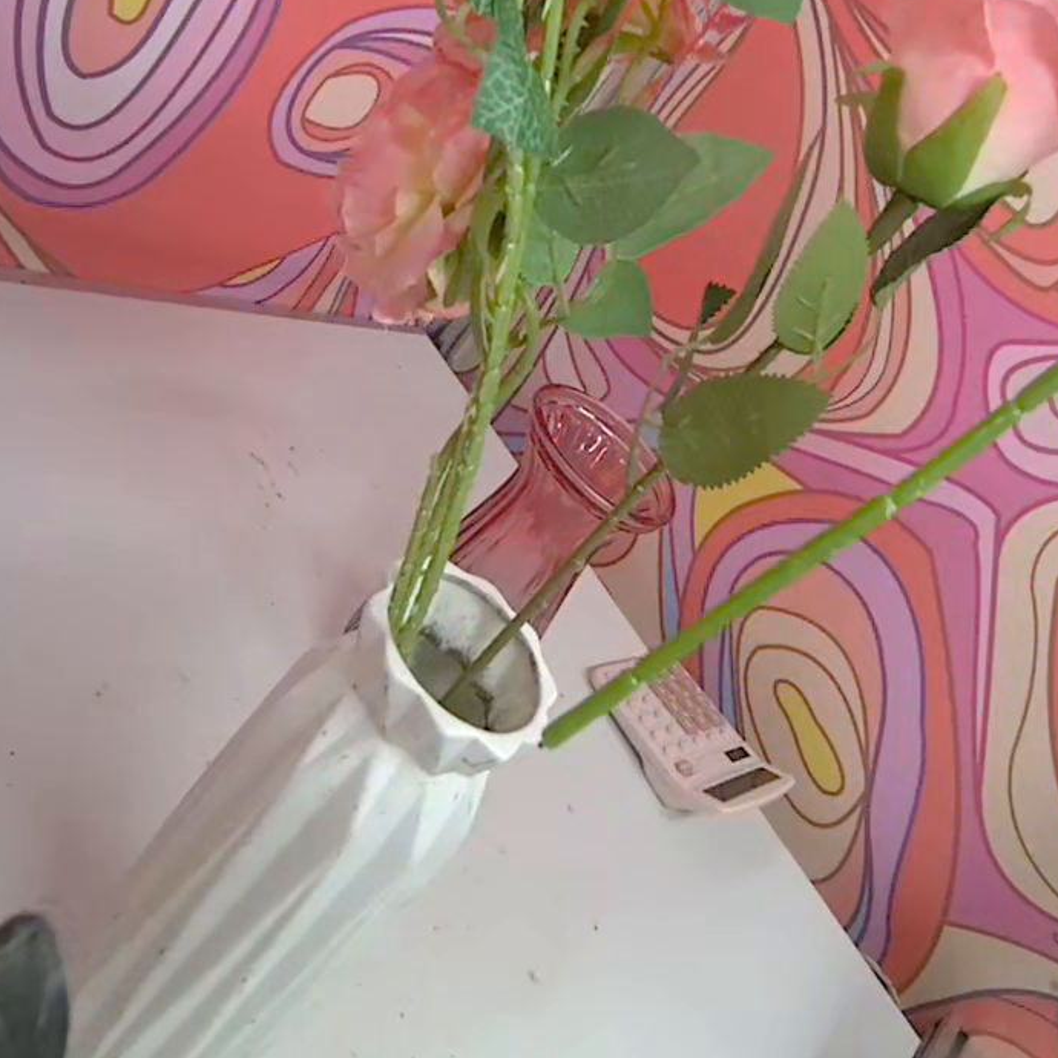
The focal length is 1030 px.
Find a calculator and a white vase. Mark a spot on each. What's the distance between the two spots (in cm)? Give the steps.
Calculator: at (706, 770), depth ≈ 76.5 cm
White vase: at (328, 814), depth ≈ 31.3 cm
Offset across the image ≈ 22.6 cm
Depth offset = 76.5 - 31.3 = 45.2 cm
Distance = √(offset across the image² + depth offset²) = √(22.6² + 45.2²) = 50.5 cm
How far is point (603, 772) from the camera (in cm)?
73.3
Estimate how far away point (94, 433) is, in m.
0.642
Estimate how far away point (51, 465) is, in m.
0.602
